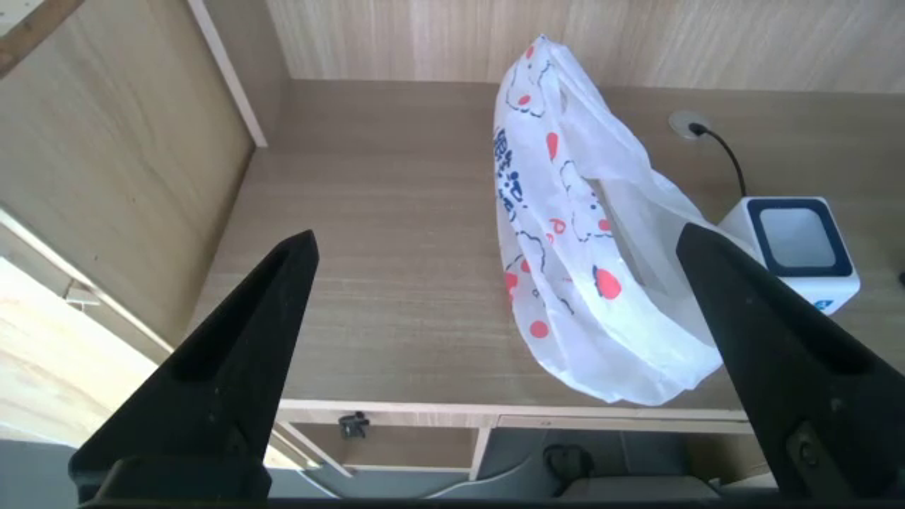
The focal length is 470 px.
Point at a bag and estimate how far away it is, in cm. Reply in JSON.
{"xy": [611, 324], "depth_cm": 39.5}
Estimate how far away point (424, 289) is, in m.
0.494
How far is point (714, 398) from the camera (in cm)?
43.3
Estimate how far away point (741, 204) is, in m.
0.480
